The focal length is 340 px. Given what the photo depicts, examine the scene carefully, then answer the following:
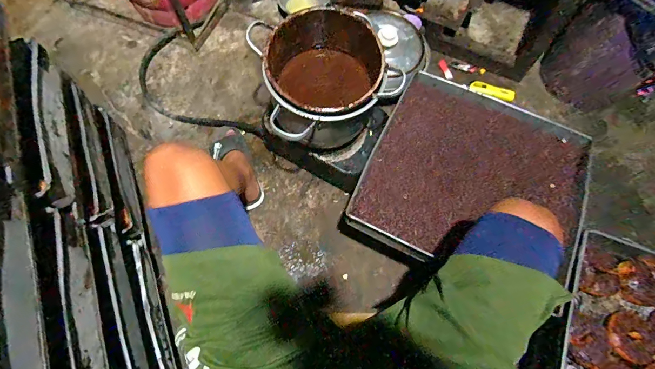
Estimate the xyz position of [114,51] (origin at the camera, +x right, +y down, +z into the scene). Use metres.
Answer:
(-0.728, -0.453, 1.147)

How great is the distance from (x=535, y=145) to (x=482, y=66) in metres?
0.472

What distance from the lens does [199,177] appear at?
474mm

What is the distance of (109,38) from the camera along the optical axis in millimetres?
1200

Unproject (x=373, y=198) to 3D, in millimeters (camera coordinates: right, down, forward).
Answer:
(102, 32, 751)

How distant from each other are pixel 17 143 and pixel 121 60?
2.452 feet

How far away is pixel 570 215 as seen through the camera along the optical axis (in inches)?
29.09

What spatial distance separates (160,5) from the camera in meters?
1.094

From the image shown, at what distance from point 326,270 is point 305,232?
0.121 metres

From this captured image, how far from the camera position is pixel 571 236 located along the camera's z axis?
0.734 meters

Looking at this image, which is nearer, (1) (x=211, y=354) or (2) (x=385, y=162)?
(1) (x=211, y=354)

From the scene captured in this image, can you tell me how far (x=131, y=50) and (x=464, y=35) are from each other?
1146 mm

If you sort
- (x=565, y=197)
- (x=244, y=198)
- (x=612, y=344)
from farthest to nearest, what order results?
(x=244, y=198) > (x=565, y=197) > (x=612, y=344)

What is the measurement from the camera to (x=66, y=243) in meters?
0.533

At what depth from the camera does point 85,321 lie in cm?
50.5

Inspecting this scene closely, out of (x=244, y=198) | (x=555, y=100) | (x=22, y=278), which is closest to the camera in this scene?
(x=22, y=278)

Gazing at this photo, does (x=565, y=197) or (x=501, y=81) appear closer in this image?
(x=565, y=197)

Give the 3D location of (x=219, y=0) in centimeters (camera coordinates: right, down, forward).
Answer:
(-39.2, -66.9, 122.2)

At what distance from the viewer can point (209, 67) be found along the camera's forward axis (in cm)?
115.5

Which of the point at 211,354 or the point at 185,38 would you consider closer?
the point at 211,354

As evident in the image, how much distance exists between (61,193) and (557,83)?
1352mm

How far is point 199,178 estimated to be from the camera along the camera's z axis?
474 mm

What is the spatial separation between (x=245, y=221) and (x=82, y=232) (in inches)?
12.67
